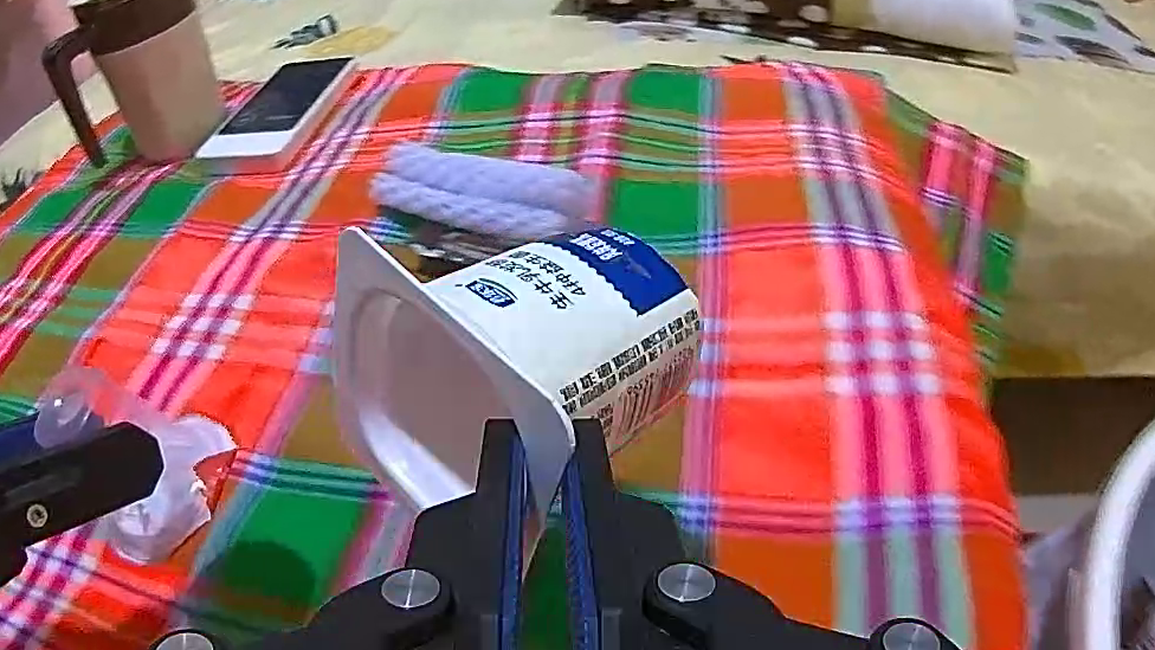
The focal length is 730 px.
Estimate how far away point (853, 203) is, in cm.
32.8
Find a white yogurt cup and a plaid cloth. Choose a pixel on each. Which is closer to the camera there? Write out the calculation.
White yogurt cup: pixel (543, 335), depth: about 13.3 cm
Plaid cloth: pixel (832, 463), depth: about 22.7 cm
Compare the depths: 13.3 < 22.7
Closer to the camera: white yogurt cup
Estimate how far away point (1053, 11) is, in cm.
75.5
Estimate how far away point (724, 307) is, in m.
0.291
